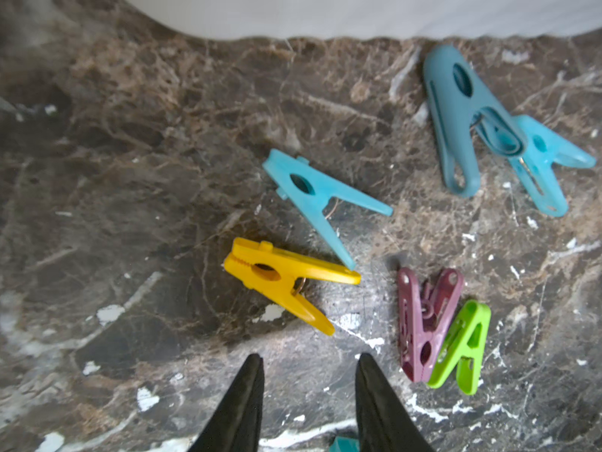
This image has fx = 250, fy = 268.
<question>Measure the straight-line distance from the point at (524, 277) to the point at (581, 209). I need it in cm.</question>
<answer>5.0cm</answer>
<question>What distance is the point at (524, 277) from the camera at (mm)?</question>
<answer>142mm</answer>
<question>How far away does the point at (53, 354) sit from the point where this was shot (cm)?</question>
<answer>9.9cm</answer>
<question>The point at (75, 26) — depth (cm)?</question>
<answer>8.3cm</answer>
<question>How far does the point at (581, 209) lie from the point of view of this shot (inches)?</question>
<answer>5.6in</answer>
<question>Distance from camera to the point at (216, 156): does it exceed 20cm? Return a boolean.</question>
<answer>false</answer>
